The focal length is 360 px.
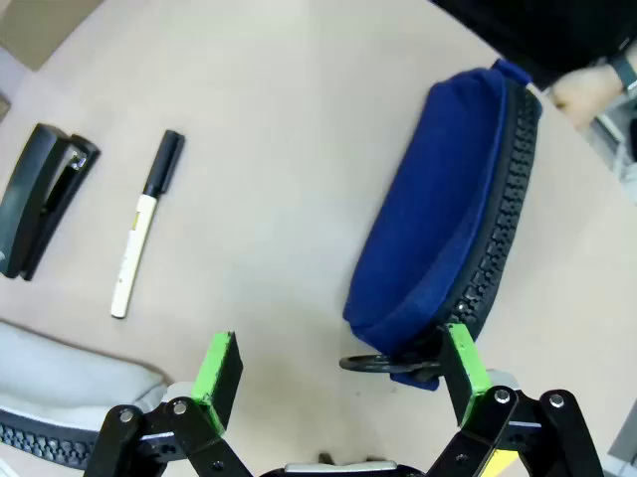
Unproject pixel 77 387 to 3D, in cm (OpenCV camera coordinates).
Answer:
(-14.7, 8.6, 17.4)

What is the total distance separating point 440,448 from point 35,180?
0.35m

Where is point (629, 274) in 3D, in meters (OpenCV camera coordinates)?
(0.331, 0.031, 0.283)

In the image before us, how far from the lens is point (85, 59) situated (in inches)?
9.48

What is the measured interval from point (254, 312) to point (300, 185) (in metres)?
0.09

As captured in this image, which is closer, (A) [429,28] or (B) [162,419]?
(B) [162,419]

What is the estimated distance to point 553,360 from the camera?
0.859ft

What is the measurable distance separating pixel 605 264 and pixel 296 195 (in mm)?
306

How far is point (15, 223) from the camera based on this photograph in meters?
0.18

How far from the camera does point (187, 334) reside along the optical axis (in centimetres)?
23.2

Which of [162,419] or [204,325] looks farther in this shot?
[204,325]

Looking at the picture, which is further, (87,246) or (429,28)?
(429,28)

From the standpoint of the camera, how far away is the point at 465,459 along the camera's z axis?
0.223 ft

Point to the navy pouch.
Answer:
(449, 219)

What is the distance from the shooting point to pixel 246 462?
8.94 inches

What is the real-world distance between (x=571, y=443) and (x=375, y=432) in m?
0.20

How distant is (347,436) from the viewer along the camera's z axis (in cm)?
23.7

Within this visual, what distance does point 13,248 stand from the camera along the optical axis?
0.616 feet
